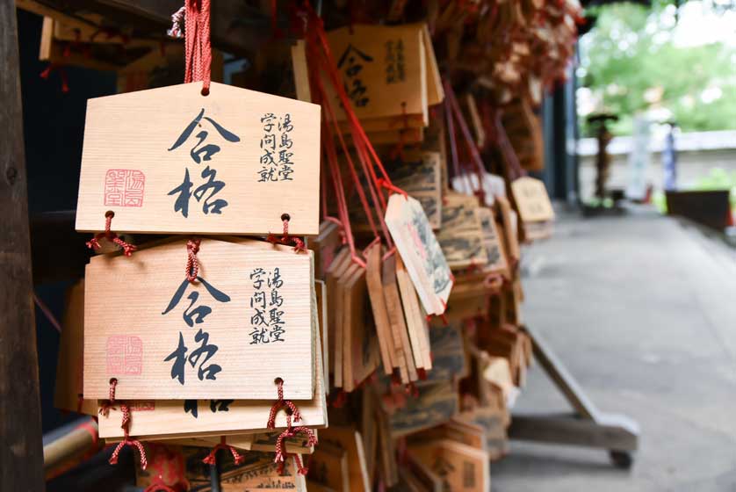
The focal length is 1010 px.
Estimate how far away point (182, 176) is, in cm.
60.6
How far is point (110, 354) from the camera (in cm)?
60.6
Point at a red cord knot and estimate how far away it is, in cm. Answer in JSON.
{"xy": [128, 440], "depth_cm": 61.5}
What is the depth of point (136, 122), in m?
0.603
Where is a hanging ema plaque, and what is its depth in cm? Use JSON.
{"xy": [199, 162], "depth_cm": 60.9}
